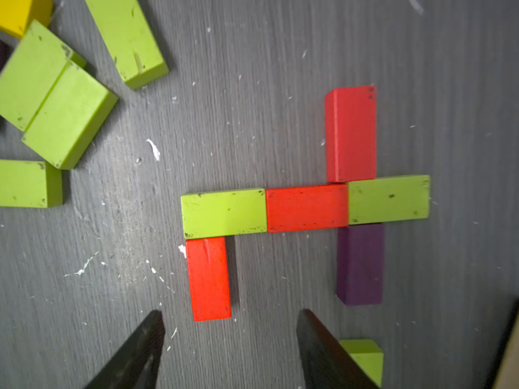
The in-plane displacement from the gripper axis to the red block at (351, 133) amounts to 79 mm right and 57 mm up.
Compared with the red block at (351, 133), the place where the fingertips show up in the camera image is lower.
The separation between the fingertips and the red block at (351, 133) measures 132 mm.
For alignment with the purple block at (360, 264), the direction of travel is right.
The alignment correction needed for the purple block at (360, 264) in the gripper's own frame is 90 mm right and 24 mm down.
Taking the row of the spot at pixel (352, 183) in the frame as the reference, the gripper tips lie below it.
